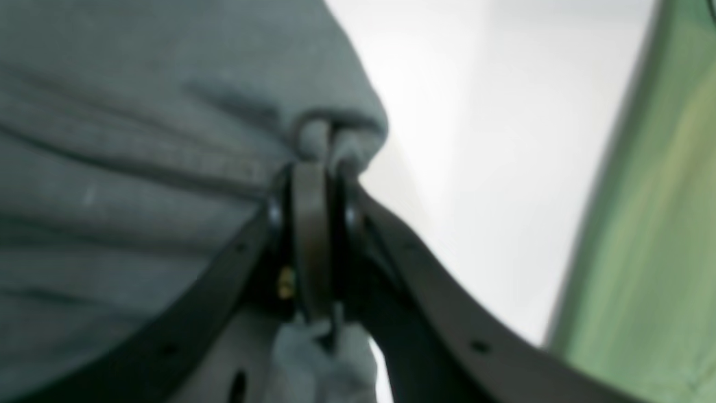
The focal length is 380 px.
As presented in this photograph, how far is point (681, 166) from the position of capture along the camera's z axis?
256mm

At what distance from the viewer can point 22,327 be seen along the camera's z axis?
4.63 inches

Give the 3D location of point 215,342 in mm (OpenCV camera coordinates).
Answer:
(-23, 22, 57)

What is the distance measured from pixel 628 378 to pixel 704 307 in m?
0.08

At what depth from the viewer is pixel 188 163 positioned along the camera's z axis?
0.13 m

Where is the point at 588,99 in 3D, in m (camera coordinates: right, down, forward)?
(0.130, -0.057, 0.226)

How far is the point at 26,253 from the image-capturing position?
0.12 m

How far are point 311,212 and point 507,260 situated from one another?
0.15 meters

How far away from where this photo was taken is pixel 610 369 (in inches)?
9.62

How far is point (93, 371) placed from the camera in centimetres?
4.8

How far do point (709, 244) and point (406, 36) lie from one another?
0.859 ft

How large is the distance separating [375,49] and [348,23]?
1.6cm

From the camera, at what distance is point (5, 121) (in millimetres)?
113

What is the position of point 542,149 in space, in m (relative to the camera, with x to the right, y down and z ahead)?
(0.101, -0.028, 0.216)

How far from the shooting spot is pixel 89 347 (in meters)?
0.13

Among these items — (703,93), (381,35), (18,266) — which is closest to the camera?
(18,266)

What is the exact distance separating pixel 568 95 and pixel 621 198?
0.07 m

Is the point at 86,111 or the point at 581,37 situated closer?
the point at 86,111

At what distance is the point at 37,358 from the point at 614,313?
29.8 centimetres

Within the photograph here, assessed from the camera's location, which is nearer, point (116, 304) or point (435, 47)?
point (116, 304)

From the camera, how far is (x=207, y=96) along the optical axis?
0.445 ft

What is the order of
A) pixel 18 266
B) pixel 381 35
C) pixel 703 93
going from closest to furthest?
pixel 18 266
pixel 381 35
pixel 703 93

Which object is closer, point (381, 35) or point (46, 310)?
point (46, 310)
